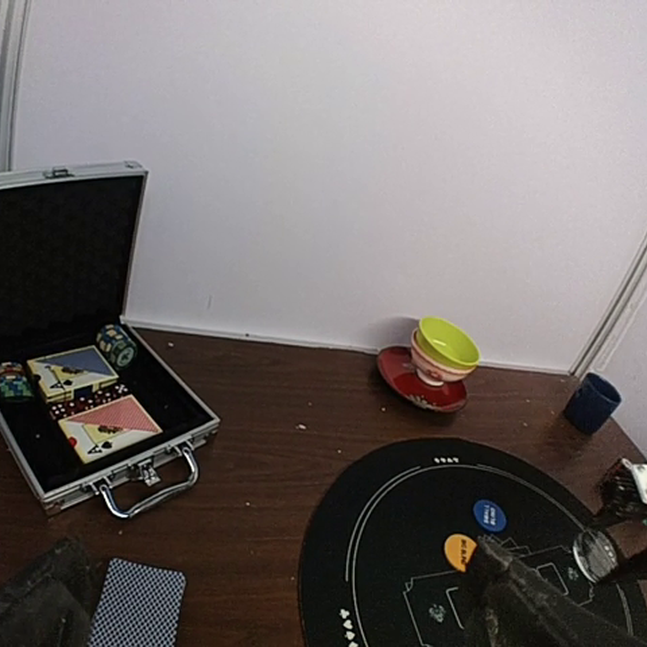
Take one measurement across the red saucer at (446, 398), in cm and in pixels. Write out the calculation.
Actual span ≈ 15.2 cm
Edges: (379, 355), (461, 408)
Apparent span = sqrt((461 - 379)^2 + (408 - 355)^2) = 98 px
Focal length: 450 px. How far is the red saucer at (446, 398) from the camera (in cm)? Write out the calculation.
Distance from the camera = focal length * actual span / apparent span = 450 * 15.2 / 98 = 69.8 cm
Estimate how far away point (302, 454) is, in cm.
50.8
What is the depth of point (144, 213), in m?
0.57
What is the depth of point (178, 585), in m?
0.33
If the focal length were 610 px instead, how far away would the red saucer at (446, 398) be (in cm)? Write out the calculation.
Distance from the camera = focal length * actual span / apparent span = 610 * 15.2 / 98 = 94.6 cm
